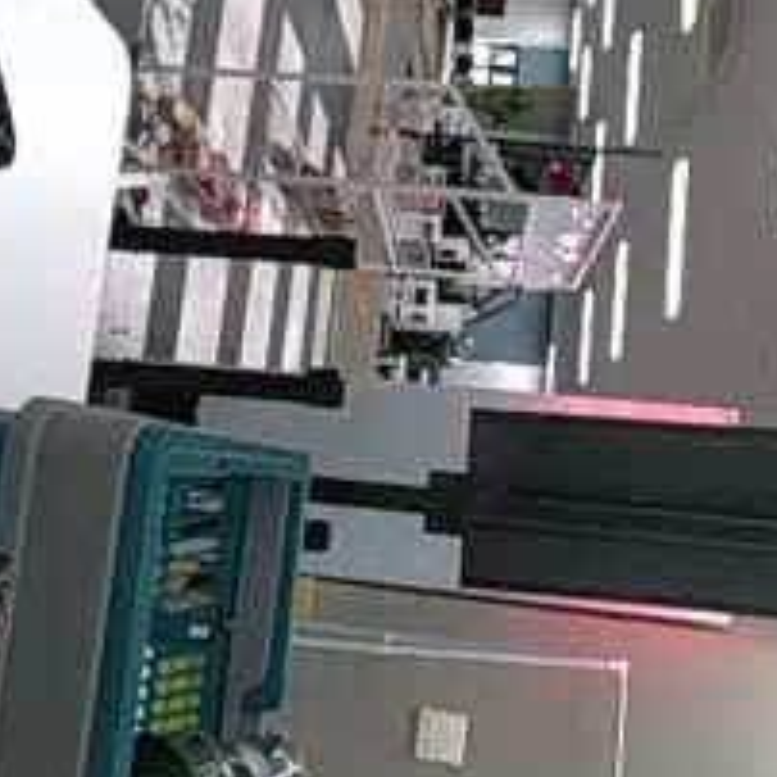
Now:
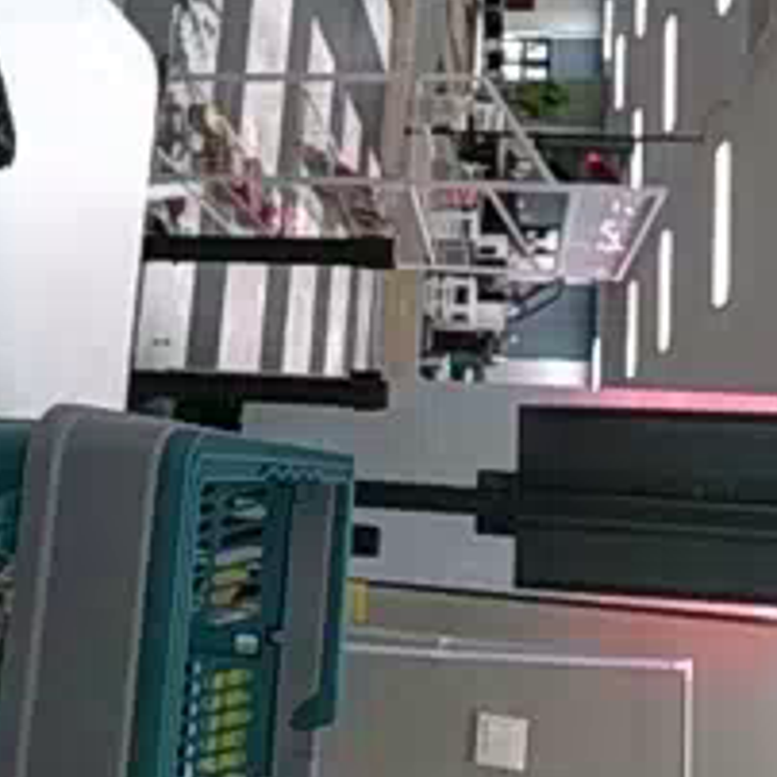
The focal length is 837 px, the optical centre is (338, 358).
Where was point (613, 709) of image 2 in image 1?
[550, 707]
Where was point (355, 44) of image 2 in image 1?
[326, 44]
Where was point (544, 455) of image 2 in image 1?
[493, 458]
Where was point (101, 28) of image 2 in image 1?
[78, 25]
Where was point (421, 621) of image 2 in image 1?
[367, 616]
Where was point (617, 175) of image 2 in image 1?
[578, 184]
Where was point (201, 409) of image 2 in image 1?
[156, 400]
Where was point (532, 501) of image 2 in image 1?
[479, 503]
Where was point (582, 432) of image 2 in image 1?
[531, 438]
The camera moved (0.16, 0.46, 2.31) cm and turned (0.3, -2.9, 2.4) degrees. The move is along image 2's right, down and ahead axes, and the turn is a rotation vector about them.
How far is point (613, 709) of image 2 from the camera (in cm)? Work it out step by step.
In image 1: (550, 707)
Lens distortion: small
Without the rotation = (550, 707) rotated by (-0.3, 2.9, -2.4) degrees = (611, 707)
Shift in x = 611 - 613 = -2 px, too small to triangulate
Depth by eye ≈ 206.3 cm
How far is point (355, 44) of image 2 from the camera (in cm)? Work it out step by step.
In image 1: (326, 44)
Lens distortion: small
Without the rotation = (326, 44) rotated by (-0.3, 2.9, -2.4) degrees = (355, 49)
Shift in y = 49 - 44 = 5 px, too small to triangulate
Depth by eye ≈ 516.8 cm
